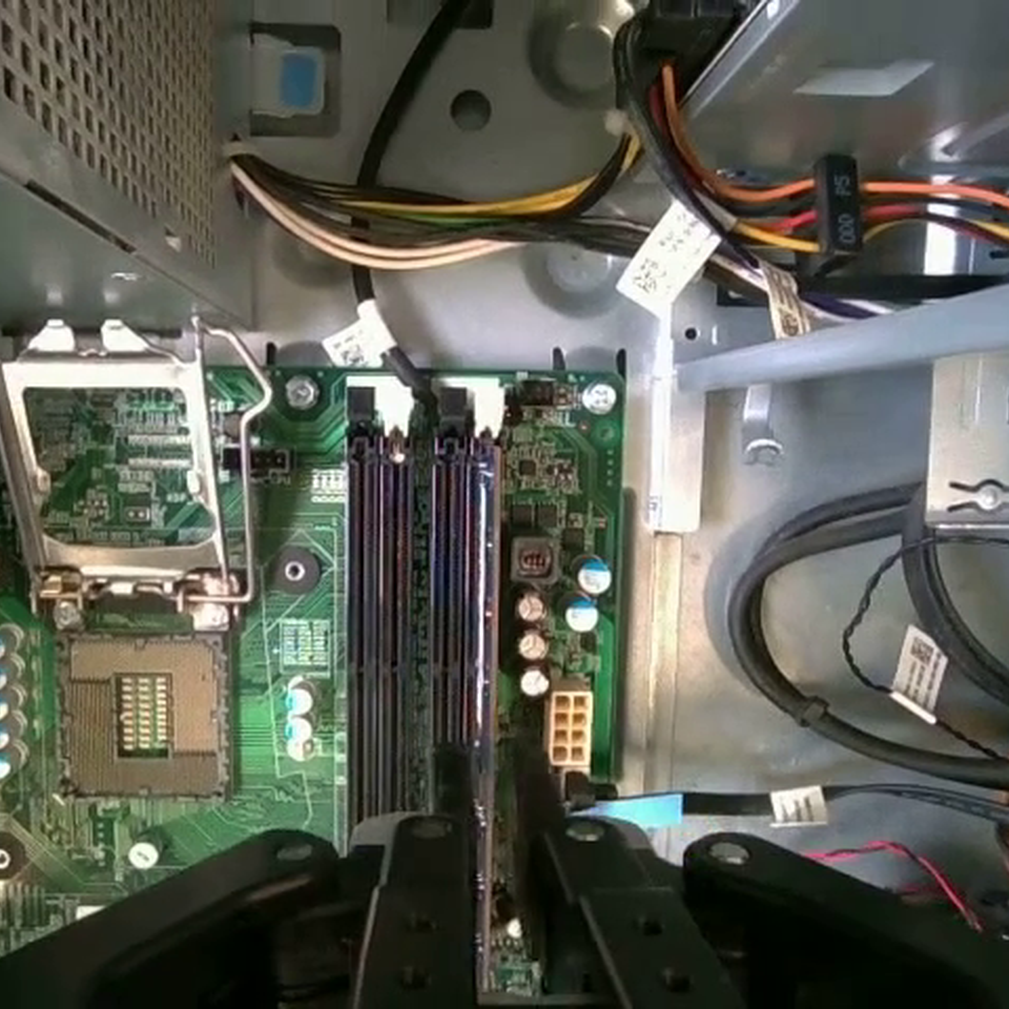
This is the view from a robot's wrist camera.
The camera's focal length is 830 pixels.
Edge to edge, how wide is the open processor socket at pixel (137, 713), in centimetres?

Best guess: 4.0 cm.

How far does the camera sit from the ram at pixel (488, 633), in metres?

Its depth is about 0.191 m.

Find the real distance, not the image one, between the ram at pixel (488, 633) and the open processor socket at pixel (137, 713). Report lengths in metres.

About 0.091 m.

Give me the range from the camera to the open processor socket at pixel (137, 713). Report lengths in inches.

Looks like 8.2 in.

